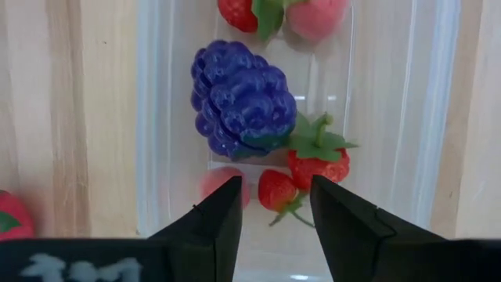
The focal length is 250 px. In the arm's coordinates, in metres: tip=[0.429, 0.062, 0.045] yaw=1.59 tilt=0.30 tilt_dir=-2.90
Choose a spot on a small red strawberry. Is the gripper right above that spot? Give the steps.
Small red strawberry: pixel (233, 12)
Going straight down, the gripper lands at: (274, 171)
Offset right in the image ≈ -0.020 m
Offset up in the image ≈ 0.080 m
Image right, in the arm's axes = (cos(yaw), sin(yaw)) = (cos(1.59), sin(1.59)) = (-0.019, 1.000)
Image up, in the arm's axes = (-sin(yaw), cos(yaw)) = (-1.000, -0.019)
Move = offset right × image right + offset up × image up = -0.020 × (-0.019, 1.000) + 0.080 × (-1.000, -0.019) = (-0.080, -0.022) m
New position = tip + move = (0.429, 0.062) + (-0.080, -0.022) = (0.349, 0.040) m
Distance to move = √((-0.080)² + (-0.022)²) = 0.083 m
Lined up (within 0.02 m)? 0.083 ≥ 0.02, so no
